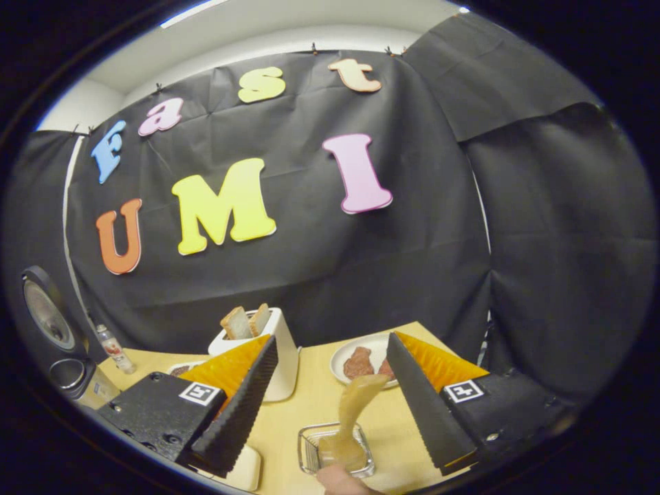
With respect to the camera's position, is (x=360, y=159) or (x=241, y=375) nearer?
(x=241, y=375)

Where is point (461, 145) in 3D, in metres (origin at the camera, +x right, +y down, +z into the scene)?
(0.523, -0.462, 0.675)

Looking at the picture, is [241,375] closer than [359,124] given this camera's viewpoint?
Yes

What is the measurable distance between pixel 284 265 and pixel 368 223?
0.970ft

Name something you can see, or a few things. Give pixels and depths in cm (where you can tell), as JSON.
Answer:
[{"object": "wooden spoon", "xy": [355, 405]}, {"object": "chopstick holder", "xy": [307, 450]}, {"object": "plate", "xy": [345, 357], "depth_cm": 46.0}, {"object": "toaster", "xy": [269, 350]}]

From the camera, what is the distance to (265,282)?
25.72 inches

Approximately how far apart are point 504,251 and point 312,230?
68.2 centimetres

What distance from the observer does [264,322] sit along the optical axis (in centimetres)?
42.2

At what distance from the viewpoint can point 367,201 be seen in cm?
66.8

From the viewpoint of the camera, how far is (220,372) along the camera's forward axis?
0.282ft

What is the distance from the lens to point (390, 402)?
288 millimetres

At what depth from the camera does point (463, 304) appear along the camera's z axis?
698 mm

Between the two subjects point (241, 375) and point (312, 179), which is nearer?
point (241, 375)

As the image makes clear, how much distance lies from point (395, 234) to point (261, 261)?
429 millimetres

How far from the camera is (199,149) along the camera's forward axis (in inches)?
25.31

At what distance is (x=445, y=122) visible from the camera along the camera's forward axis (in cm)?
68.1

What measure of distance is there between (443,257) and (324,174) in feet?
1.66

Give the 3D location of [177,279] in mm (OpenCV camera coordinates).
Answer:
(-530, 123, 628)
